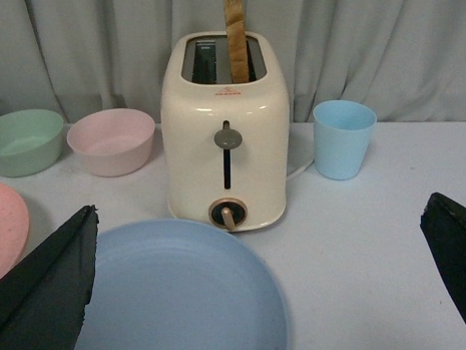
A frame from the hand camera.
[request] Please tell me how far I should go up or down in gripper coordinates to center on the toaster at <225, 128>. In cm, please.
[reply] It's 11.4 cm down in the gripper's frame.
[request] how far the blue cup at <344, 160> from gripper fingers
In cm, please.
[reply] It measures 41.6 cm.
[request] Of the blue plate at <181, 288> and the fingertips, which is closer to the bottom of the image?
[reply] The blue plate at <181, 288> is nearer the bottom of the image than the fingertips.
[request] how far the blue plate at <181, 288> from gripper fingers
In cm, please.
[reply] It measures 30.5 cm.
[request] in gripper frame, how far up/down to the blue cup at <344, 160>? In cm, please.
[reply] It's 21.9 cm down in the gripper's frame.
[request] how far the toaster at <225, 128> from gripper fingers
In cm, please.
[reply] It measures 25.0 cm.
